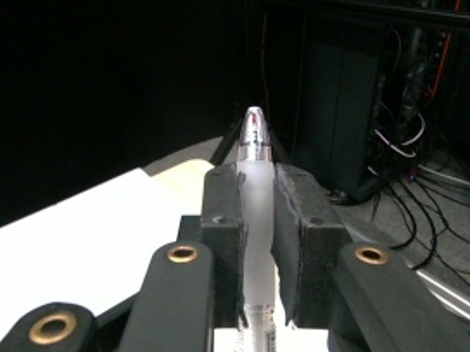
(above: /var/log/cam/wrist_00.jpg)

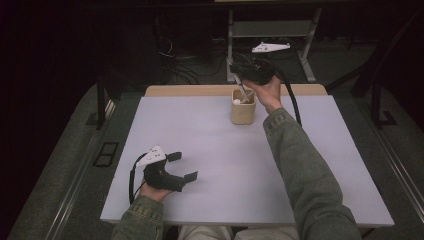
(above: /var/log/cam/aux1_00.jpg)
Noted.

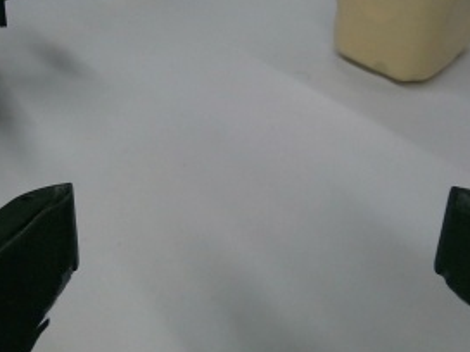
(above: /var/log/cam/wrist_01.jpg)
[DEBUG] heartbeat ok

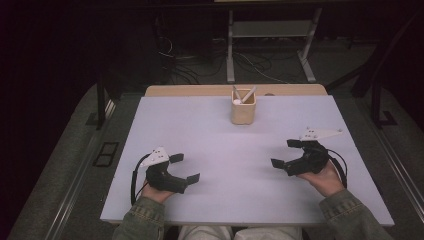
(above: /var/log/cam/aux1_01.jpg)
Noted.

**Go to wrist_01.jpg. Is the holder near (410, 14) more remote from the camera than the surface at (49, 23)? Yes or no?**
No

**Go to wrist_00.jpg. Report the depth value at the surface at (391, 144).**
Around 1347 mm.

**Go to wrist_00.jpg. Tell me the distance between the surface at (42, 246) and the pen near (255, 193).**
Around 397 mm, point to point.

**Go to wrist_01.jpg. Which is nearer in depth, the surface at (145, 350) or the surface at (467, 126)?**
Closer: the surface at (145, 350)

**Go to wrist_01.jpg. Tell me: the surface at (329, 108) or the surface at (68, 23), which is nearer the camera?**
Going with the surface at (329, 108).

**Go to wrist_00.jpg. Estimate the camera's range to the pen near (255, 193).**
About 90 mm from the camera.

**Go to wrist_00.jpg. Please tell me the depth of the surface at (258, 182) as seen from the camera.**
I'd estimate 90 mm.

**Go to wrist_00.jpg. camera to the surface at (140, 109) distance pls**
Looks like 1115 mm.

